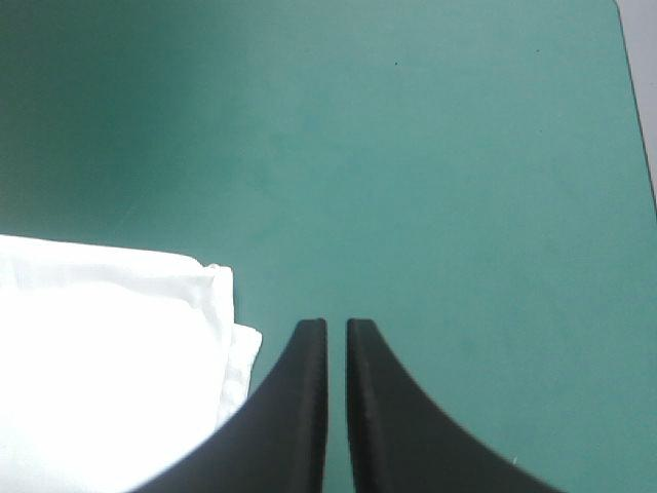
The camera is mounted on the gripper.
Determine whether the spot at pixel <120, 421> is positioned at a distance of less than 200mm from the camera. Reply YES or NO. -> NO
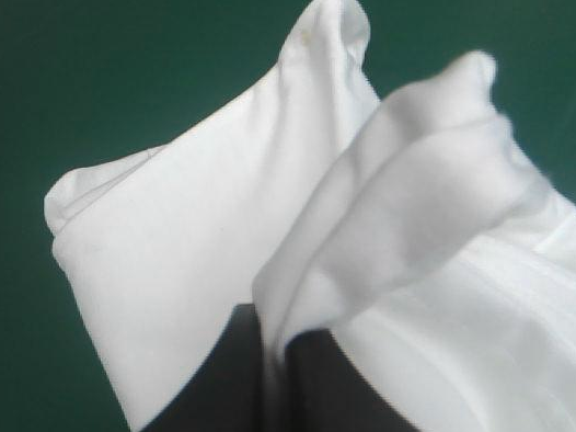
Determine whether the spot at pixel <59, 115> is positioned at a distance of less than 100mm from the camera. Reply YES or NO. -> NO
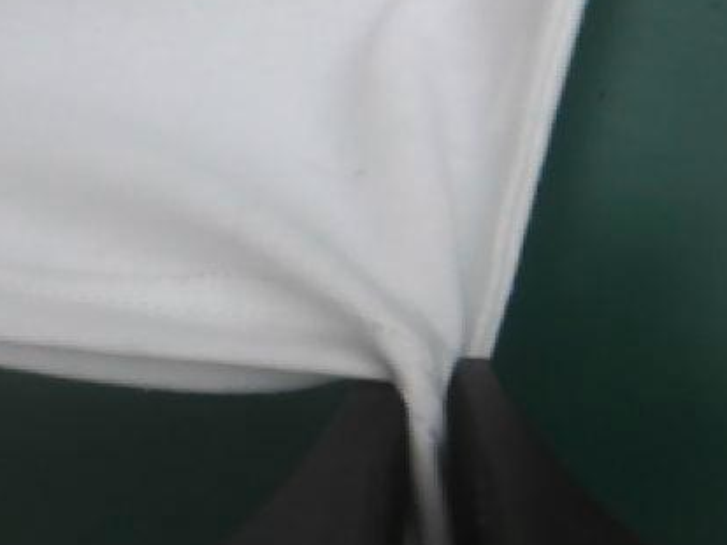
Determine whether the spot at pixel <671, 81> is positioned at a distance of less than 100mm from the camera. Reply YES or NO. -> NO
